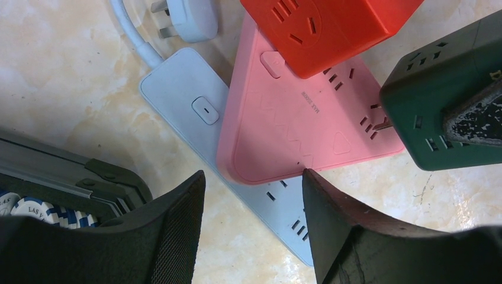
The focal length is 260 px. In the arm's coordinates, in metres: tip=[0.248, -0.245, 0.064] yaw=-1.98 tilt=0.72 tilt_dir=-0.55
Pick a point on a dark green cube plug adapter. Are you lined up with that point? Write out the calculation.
Dark green cube plug adapter: at (447, 71)
Spot straight below the gripper: (255, 175)
Gap right in the picture ≈ 0.078 m
Gap up in the picture ≈ 0.056 m
Picture right, in the arm's axes = (cos(yaw), sin(yaw)) = (cos(-1.98), sin(-1.98)) = (-0.398, -0.917)
Picture up, in the arm's axes = (-sin(yaw), cos(yaw)) = (0.917, -0.398)
Move = gap right · picture right + gap up · picture up = 0.078 · (-0.398, -0.917) + 0.056 · (0.917, -0.398) = (0.020, -0.094) m
Target = tip + move = (0.248, -0.245) + (0.020, -0.094) = (0.268, -0.339) m
Length of the move = √(0.020² + (-0.094)²) = 0.096 m
Lined up (within 0.02 m)? 0.096 ≥ 0.02, so no
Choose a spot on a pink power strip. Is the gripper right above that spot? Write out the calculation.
Pink power strip: at (298, 121)
Spot straight below the gripper: (255, 175)
Gap right in the picture ≈ 0.025 m
Gap up in the picture ≈ 0.032 m
Picture right, in the arm's axes = (cos(yaw), sin(yaw)) = (cos(-1.98), sin(-1.98)) = (-0.398, -0.917)
Picture up, in the arm's axes = (-sin(yaw), cos(yaw)) = (0.917, -0.398)
Move = gap right · picture right + gap up · picture up = 0.025 · (-0.398, -0.917) + 0.032 · (0.917, -0.398) = (0.019, -0.036) m
Target = tip + move = (0.248, -0.245) + (0.019, -0.036) = (0.267, -0.281) m
Length of the move = √(0.019² + (-0.036)²) = 0.041 m
Lined up (within 0.02 m)? 0.041 ≥ 0.02, so no
